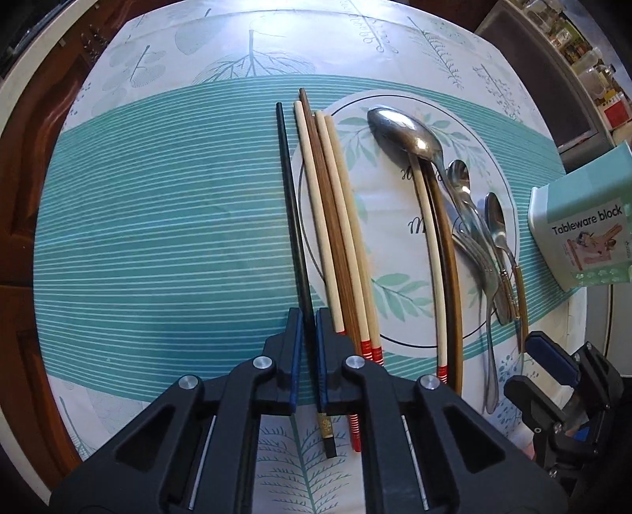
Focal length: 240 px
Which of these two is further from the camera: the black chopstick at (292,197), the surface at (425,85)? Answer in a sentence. Of the black chopstick at (292,197) and the surface at (425,85), the more distant from the viewpoint is the surface at (425,85).
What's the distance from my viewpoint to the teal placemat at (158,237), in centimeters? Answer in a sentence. The estimated depth of the teal placemat at (158,237) from the camera is 12.5 centimeters.
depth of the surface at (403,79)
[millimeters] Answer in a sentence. The surface at (403,79) lies at roughly 167 millimeters from the camera.
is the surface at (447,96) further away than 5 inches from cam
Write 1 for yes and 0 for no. 1
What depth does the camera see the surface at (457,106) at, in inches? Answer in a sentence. The distance between the lens and the surface at (457,106) is 6.7 inches.
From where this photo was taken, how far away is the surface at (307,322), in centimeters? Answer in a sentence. The estimated depth of the surface at (307,322) from the camera is 12.6 centimeters.
